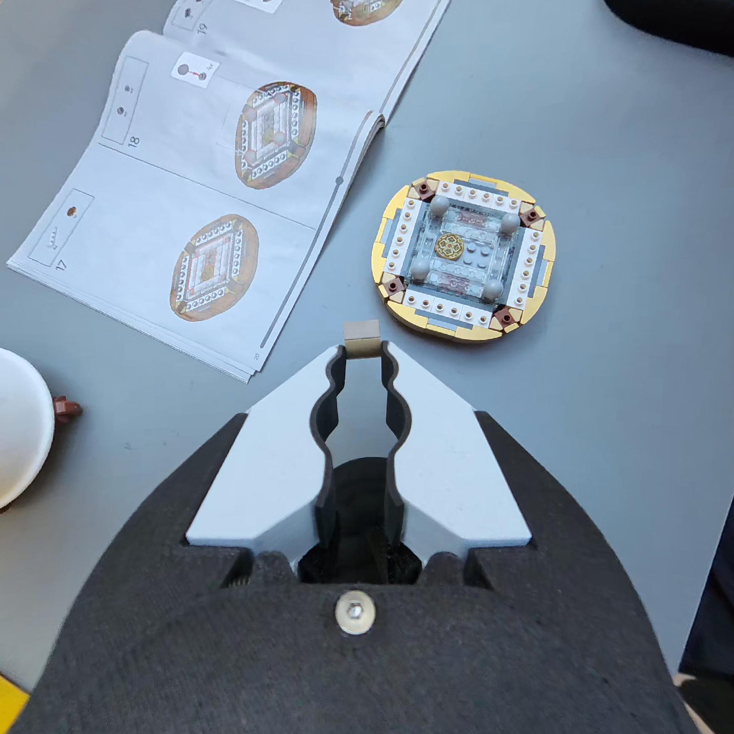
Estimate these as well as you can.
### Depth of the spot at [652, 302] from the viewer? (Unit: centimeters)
20.2 cm

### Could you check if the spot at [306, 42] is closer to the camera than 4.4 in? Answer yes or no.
no

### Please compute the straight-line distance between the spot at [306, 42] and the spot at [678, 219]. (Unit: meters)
0.273 m

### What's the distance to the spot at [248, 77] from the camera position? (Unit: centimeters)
22.2 cm

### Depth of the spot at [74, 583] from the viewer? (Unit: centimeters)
17.8 cm

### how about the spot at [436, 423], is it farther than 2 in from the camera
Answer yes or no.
yes

